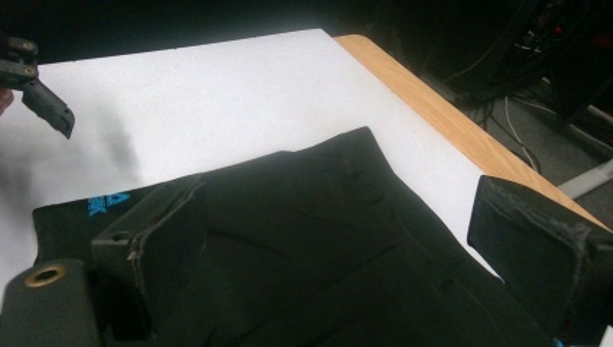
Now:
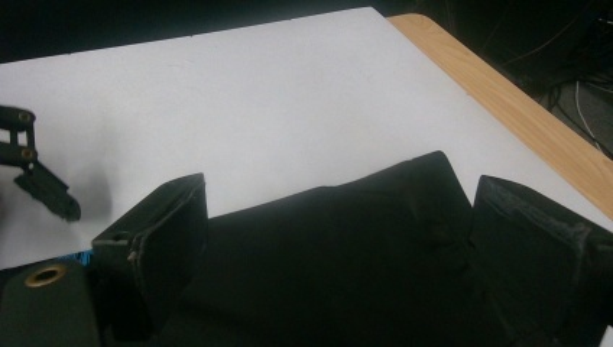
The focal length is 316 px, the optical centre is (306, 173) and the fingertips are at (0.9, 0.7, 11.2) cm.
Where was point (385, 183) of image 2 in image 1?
[327, 149]
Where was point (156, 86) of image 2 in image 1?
[149, 85]
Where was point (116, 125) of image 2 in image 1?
[116, 113]
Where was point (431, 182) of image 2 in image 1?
[360, 148]
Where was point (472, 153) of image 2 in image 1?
[392, 132]
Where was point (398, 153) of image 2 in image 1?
[338, 131]
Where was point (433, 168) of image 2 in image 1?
[361, 138]
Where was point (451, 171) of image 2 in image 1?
[374, 140]
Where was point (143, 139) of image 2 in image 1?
[140, 123]
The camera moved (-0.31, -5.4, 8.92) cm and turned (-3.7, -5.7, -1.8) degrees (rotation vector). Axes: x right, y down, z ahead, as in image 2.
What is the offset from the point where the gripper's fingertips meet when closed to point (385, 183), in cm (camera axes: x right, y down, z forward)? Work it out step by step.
Match in image 1: (327, 149)
Lens distortion: small
With the camera's turn undone = (327, 149) rotated by (3.7, 5.7, 1.8) degrees = (360, 129)
Disparity in y = 129 − 183 = -54 px
Pixels from centre = 129 − 173 = -44 px
Depth = (focal length × move down − pixels from centre × move ahead) / disparity = (316 × (-5.4) − (-44) × 8.92) / (-54) = (-1706.4 − (-392.48)) / (-54) = -1313.92 / (-54) = 24.3 cm
Right of the camera = (x − centre x) × depth / focal length = (385 − 306) × 24.3 / 316 = 6.1 cm
Down from the camera = (y − centre y) × depth / focal length = (183 − 173) × 24.3 / 316 = 0.8 cm
Offset = (right, down, depth) − fingertips = (6.1, 0.8, 24.3) − (0.9, 0.7, 11.2) = (5.2, 0.1, 13.1) cm
Between the fingers? no
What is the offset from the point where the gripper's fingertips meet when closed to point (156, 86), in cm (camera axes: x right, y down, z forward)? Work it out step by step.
Match in image 1: (149, 85)
Lens distortion: small
With the camera's turn undone = (149, 85) rotated by (3.7, 5.7, 1.8) degrees = (187, 63)
Disparity in x = 187 − 156 = 31 px
Pixels from centre = 187 − 306 = -119 px
Depth = (focal length × move right − pixels from centre × move ahead) / disparity = (316 × (-0.31) − (-119) × 8.92) / 31 = (-97.96 − (-1061.48)) / 31 = 963.52 / 31 = 31.1 cm
Right of the camera = (x − centre x) × depth / focal length = (156 − 306) × 31.1 / 316 = -14.8 cm
Down from the camera = (y − centre y) × depth / focal length = (86 − 173) × 31.1 / 316 = -8.6 cm
Offset = (right, down, depth) − fingertips = (-14.8, -8.6, 31.1) − (0.9, 0.7, 11.2) = (-15.7, -9.3, 19.9) cm
Between the fingers? no
